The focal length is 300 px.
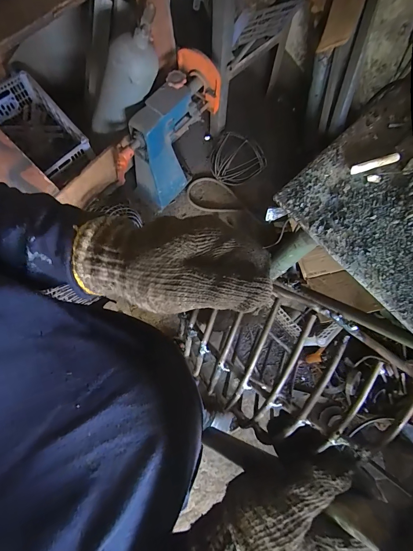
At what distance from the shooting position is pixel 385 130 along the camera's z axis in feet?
1.504

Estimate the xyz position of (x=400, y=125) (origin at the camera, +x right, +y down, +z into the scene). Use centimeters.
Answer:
(29.4, -22.9, 45.7)

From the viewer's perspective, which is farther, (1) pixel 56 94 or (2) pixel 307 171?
(1) pixel 56 94

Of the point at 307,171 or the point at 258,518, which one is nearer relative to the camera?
the point at 258,518

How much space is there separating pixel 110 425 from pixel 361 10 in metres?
1.217

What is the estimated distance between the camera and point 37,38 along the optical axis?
1170 mm

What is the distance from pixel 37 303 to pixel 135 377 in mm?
103

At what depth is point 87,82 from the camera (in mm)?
1311

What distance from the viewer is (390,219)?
42.7 cm

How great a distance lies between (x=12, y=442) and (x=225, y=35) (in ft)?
3.986

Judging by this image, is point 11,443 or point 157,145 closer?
point 11,443

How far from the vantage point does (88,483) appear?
0.204 metres

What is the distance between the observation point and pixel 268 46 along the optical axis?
1185mm

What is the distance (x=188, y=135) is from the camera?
1469 millimetres

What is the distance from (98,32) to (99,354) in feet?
4.388

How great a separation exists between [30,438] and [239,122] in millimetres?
1863

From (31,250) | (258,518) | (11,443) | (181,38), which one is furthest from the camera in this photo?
(181,38)

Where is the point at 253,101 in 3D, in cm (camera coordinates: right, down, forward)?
(25.5, -93.9, 162.0)

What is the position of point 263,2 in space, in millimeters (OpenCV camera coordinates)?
(189, -905, 998)

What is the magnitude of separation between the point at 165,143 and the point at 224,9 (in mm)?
433

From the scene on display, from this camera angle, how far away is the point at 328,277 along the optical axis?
1040 mm

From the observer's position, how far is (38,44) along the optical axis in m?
1.200

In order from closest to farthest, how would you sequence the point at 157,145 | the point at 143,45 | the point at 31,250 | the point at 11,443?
1. the point at 11,443
2. the point at 31,250
3. the point at 143,45
4. the point at 157,145
